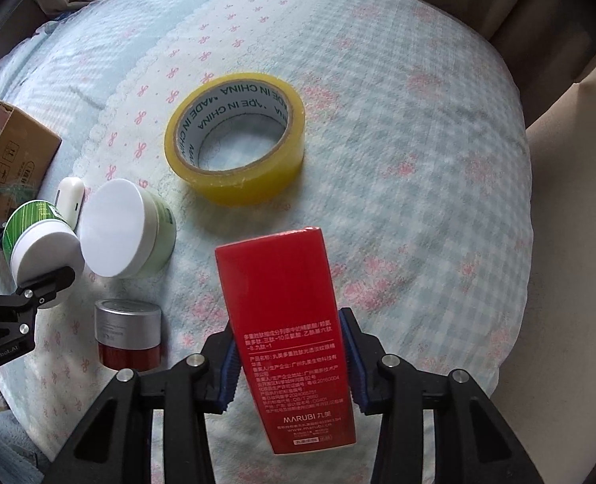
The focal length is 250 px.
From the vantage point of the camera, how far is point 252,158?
0.17 metres

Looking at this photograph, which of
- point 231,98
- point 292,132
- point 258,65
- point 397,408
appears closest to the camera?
point 397,408

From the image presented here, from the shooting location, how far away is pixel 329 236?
16.2 cm

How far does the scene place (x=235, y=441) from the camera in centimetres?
13.7

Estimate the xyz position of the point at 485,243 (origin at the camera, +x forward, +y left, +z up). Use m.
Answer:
(0.165, -0.163, 0.000)

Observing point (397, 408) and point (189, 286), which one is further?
point (189, 286)

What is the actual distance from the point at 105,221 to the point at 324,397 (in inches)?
6.55

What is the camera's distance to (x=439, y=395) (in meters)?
0.06

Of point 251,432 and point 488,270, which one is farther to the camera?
point 488,270

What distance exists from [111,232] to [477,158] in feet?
1.02

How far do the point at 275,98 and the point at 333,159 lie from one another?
62 mm

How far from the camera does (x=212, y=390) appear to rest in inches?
2.52

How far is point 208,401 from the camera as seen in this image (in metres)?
0.06

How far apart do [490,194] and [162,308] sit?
0.984 ft

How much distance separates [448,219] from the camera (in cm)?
16.5

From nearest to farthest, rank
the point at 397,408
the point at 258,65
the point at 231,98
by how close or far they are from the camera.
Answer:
the point at 397,408 < the point at 231,98 < the point at 258,65

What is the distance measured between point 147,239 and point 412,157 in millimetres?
201

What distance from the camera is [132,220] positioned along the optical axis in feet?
0.41

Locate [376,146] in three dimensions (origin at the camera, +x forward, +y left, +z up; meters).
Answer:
(0.173, -0.061, 0.075)

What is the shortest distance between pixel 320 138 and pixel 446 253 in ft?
0.43

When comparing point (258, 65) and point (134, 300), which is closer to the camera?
point (134, 300)

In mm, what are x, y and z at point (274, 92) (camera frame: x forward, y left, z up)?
(144, 15, 103)

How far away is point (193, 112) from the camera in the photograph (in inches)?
5.68
